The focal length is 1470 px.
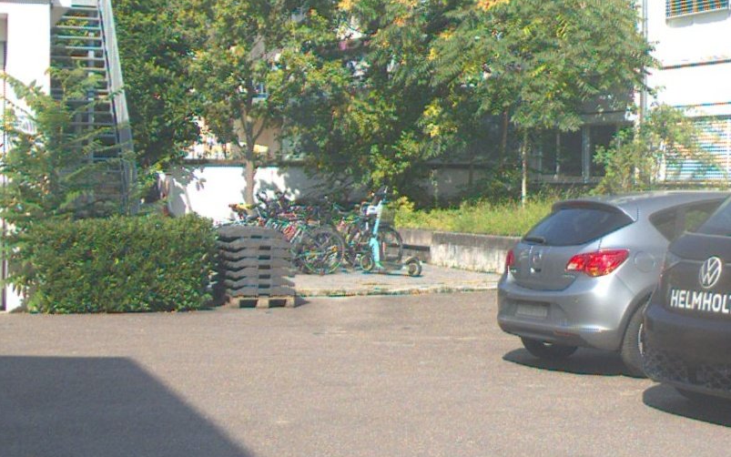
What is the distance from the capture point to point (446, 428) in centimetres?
939

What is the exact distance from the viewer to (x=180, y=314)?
18.0 metres

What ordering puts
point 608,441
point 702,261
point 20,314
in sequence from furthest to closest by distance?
1. point 20,314
2. point 702,261
3. point 608,441

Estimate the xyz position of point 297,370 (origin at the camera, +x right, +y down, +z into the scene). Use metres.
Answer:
(-0.56, 1.12, 12.43)

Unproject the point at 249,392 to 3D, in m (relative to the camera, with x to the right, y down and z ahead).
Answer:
(-0.84, 1.14, 10.93)

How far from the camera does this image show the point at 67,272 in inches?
696

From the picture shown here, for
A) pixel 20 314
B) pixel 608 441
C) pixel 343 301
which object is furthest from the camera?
pixel 343 301

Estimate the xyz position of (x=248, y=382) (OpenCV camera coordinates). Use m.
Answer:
(-0.90, 1.13, 11.53)

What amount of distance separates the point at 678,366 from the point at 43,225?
34.0 feet

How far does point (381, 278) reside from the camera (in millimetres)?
22717

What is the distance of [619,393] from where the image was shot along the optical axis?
36.0 ft

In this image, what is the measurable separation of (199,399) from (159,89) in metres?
20.5

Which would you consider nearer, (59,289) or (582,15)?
(59,289)

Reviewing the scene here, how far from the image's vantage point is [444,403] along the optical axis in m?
10.5

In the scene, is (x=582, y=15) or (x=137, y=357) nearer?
(x=137, y=357)

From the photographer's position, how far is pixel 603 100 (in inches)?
1209

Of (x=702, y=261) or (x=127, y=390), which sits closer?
(x=702, y=261)

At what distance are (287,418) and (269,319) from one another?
7813 millimetres

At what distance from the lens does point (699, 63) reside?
27471 millimetres

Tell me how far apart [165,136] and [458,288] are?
11725mm

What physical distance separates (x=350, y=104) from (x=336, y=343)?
13.9 metres

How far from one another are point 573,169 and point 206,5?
1138cm

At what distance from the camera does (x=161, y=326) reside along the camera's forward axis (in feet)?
53.9
